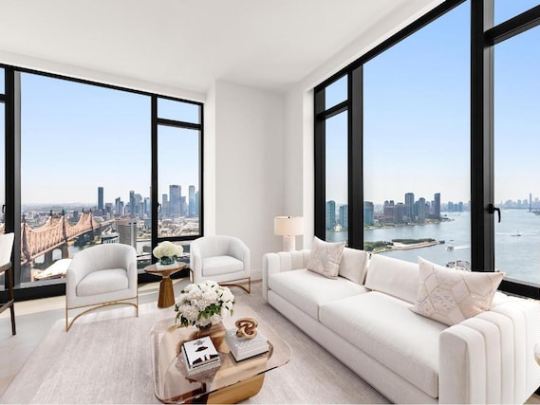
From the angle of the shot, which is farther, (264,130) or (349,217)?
(264,130)

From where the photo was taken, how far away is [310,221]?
424 cm

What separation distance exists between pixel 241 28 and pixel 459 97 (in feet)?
7.56

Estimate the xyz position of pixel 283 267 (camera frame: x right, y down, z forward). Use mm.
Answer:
(165, 782, 3271)

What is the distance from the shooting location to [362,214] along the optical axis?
344 centimetres

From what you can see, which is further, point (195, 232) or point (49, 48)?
point (195, 232)

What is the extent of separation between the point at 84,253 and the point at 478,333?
11.7ft

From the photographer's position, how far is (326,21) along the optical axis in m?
2.87

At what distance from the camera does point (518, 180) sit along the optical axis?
6.40 ft

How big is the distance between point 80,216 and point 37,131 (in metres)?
1.24

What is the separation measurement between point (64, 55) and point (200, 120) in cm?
193

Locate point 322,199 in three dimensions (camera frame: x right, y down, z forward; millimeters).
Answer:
(808, -43, 4177)

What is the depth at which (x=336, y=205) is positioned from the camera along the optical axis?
12.8 feet

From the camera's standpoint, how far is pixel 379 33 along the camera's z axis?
2.87 meters

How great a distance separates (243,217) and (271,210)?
0.52m

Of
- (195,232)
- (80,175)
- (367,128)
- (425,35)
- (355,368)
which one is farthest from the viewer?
(195,232)

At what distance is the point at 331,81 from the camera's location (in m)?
3.86

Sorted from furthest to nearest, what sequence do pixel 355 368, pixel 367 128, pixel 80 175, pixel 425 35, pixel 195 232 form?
pixel 195 232 → pixel 80 175 → pixel 367 128 → pixel 425 35 → pixel 355 368

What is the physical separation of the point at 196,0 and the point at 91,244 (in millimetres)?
3472

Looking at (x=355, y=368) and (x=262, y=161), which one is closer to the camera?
(x=355, y=368)

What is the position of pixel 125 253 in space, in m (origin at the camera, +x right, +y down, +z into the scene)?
(-1.69, 0.61, 3.31)

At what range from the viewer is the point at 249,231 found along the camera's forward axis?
14.7 feet

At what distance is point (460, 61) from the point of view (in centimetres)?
234
